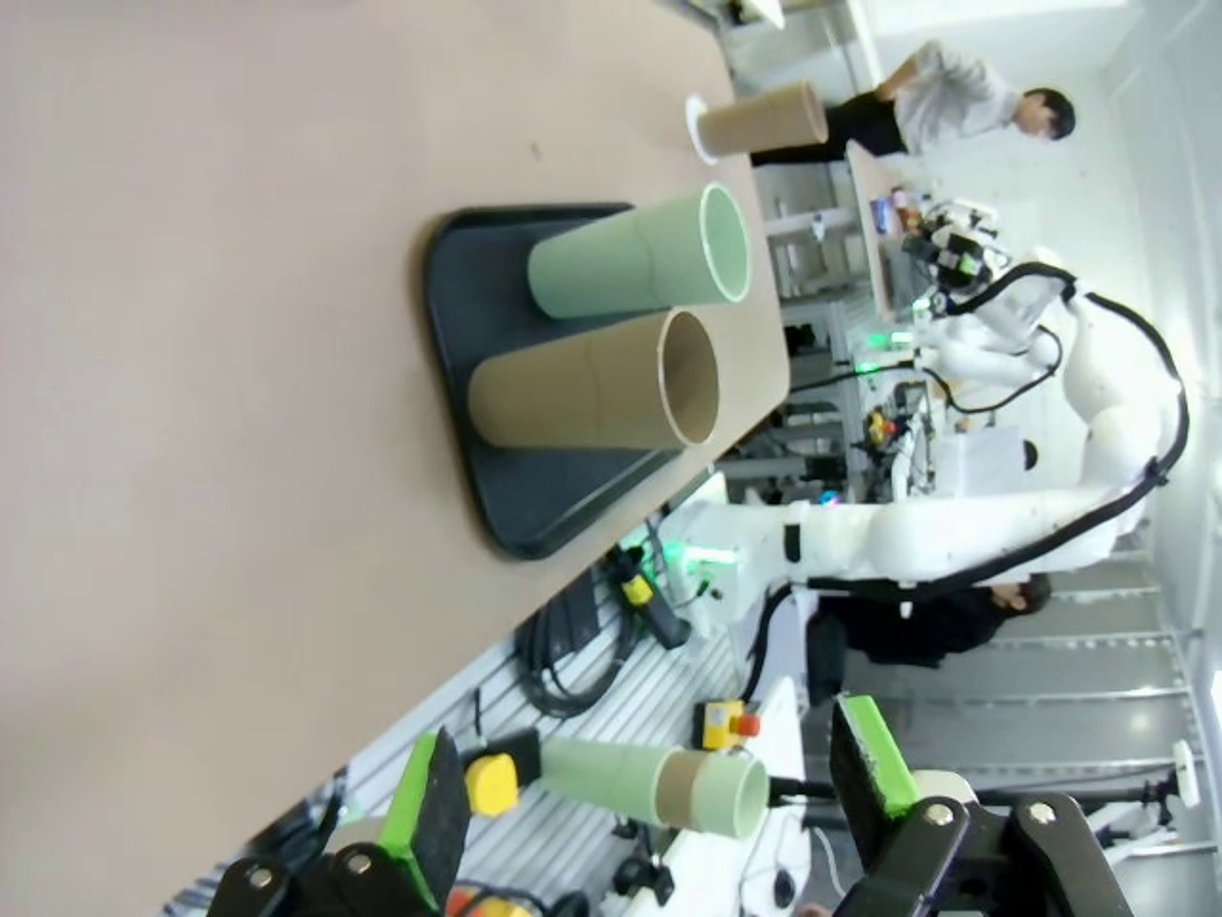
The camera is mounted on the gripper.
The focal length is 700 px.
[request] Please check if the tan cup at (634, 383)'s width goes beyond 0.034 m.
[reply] yes
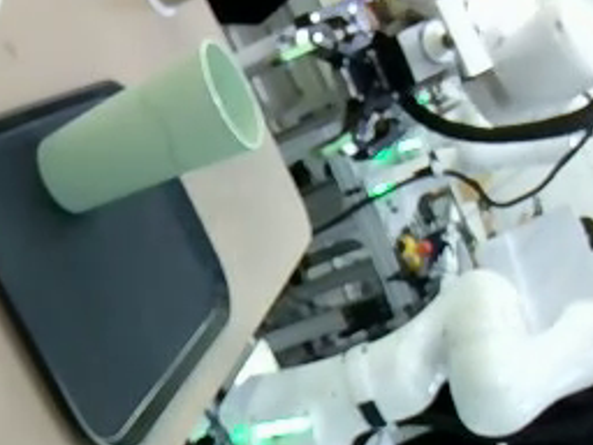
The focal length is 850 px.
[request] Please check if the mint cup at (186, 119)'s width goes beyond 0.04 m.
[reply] yes
